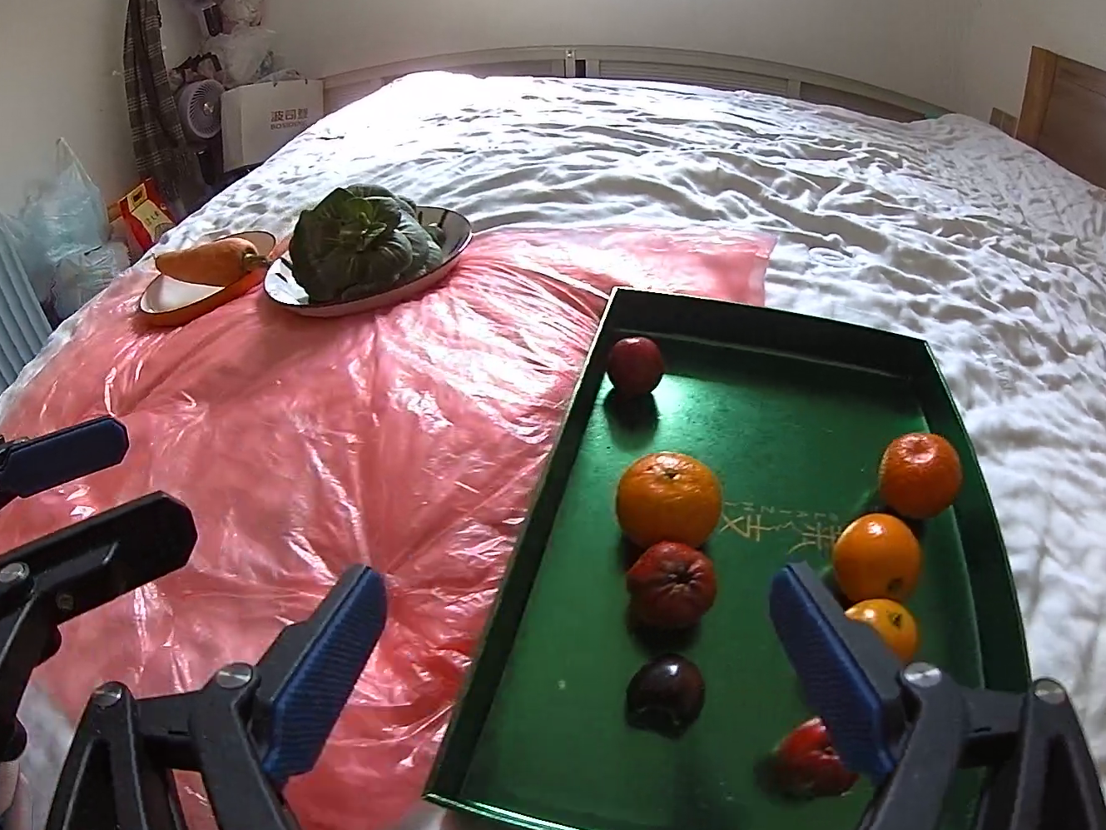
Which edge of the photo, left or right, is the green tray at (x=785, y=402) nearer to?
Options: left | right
right
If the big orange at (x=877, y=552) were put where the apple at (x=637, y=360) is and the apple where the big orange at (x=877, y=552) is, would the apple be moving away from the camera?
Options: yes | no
no
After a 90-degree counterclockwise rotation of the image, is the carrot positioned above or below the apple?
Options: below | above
below
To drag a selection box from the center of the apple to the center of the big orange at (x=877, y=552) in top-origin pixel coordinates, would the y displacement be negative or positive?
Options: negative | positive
positive
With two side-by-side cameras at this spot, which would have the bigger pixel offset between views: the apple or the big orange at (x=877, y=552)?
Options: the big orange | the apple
the big orange
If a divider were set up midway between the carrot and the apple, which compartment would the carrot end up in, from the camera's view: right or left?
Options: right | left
left
